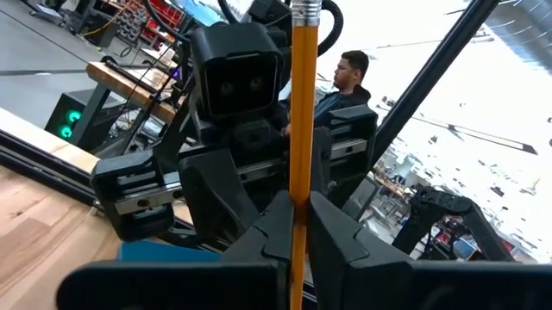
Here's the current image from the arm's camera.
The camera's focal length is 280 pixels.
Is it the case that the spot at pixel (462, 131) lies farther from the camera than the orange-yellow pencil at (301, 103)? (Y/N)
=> Y
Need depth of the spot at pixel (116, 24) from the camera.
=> approx. 421.7 centimetres
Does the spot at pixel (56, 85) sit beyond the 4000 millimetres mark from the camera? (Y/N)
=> N
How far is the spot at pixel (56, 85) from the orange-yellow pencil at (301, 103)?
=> approx. 352.6 centimetres
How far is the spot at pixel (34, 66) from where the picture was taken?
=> approx. 280.6 centimetres
